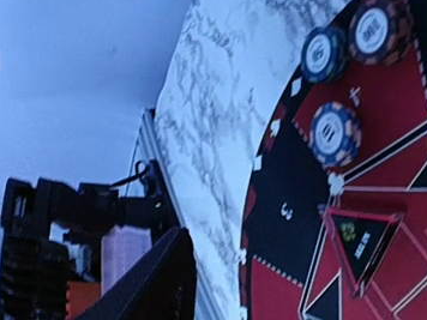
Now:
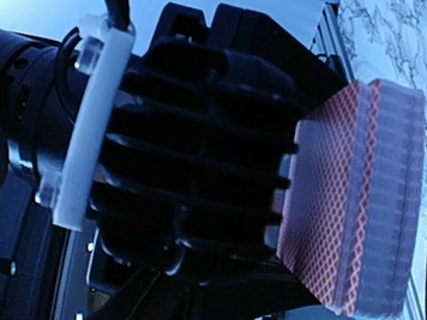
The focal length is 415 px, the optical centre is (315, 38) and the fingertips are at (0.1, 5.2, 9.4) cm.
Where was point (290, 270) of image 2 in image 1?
out of view
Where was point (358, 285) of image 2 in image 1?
out of view
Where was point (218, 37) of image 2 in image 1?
[39, 208]
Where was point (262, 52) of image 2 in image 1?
[69, 217]
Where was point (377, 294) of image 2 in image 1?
out of view
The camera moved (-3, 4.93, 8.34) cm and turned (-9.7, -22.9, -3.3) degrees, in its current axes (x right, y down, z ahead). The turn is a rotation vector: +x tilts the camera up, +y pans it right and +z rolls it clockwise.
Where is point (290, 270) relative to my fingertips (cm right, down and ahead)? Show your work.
In image 1: out of view, so can't triangulate
Estimated depth: about 12.8 cm
Right of the camera: about -0.8 cm
Down from the camera: about 8.0 cm
From the fingertips = (right, down, depth) - fingertips = (-0.8, 8.0, 12.8) - (0.1, 5.2, 9.4) = (-0.9, 2.8, 3.4) cm
Between the fingers? no
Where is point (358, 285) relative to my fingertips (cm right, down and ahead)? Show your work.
In image 1: out of view, so can't triangulate
Estimated depth: about 8.7 cm
Right of the camera: about 1.0 cm
Down from the camera: about 5.9 cm
From the fingertips = (right, down, depth) - fingertips = (1.0, 5.9, 8.7) - (0.1, 5.2, 9.4) = (0.9, 0.7, -0.7) cm
Between the fingers? yes
